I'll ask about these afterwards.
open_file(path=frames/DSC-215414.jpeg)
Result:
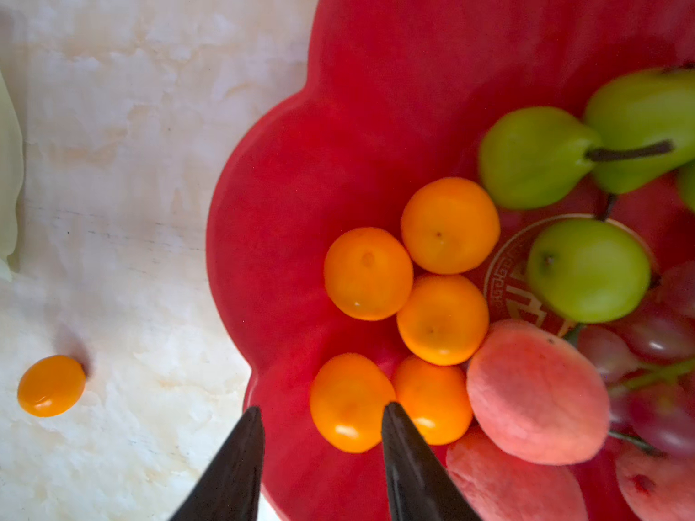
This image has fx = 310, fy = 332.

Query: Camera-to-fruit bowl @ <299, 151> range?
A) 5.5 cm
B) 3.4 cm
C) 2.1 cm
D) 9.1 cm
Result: D)
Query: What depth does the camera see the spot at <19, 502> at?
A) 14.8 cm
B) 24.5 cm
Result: B)
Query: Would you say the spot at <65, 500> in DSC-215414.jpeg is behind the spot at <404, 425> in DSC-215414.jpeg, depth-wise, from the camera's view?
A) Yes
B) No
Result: A)
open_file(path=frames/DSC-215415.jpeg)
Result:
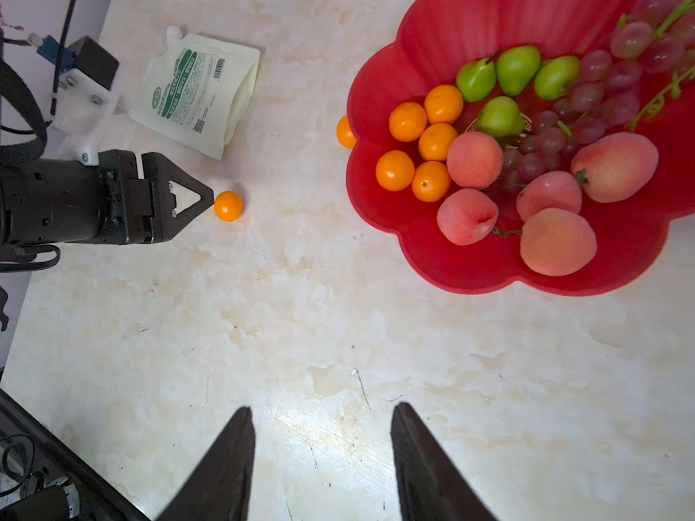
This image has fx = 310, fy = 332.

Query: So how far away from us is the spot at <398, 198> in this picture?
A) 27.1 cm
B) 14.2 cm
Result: A)
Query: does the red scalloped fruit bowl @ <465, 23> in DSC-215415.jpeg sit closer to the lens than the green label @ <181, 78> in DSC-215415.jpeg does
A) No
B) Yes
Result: B)
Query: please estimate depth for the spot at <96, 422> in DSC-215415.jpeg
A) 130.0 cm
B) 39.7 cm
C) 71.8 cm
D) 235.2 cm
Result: B)
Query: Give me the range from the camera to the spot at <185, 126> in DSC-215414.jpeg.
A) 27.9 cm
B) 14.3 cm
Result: B)
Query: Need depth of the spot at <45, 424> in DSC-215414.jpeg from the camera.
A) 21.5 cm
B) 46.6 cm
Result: A)
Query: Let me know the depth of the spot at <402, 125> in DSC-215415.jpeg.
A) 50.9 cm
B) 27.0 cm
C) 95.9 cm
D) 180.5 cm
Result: B)
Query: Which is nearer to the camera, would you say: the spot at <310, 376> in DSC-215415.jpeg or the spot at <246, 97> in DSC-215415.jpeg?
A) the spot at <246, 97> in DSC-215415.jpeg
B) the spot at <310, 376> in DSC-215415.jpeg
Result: B)
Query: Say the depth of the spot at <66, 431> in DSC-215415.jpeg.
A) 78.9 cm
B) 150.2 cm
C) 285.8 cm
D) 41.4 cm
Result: D)
